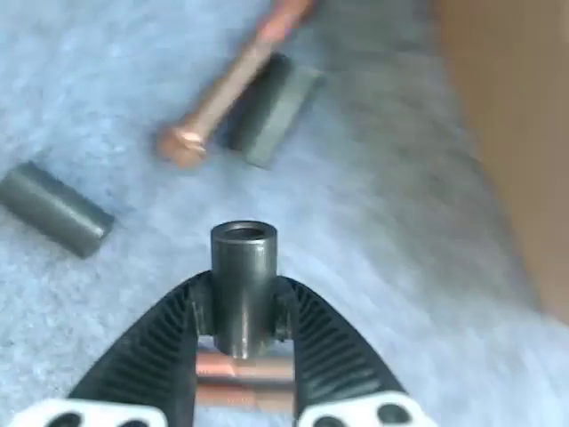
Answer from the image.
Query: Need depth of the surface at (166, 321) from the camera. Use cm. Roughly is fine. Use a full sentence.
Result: The camera sees the surface at (166, 321) at a depth of 10 cm.
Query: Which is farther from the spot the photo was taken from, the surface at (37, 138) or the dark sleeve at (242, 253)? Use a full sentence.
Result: Of the surface at (37, 138) and the dark sleeve at (242, 253), the one sitting further away is the surface at (37, 138).
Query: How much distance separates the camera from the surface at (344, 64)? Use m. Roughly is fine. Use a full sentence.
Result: Along the camera's viewing axis, the surface at (344, 64) is 0.15 m out.
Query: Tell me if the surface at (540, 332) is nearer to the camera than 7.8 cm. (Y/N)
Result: N
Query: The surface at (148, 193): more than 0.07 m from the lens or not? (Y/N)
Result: Y
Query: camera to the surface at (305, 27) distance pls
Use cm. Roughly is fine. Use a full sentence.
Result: The estimated depth of the surface at (305, 27) from the camera is 15 cm.
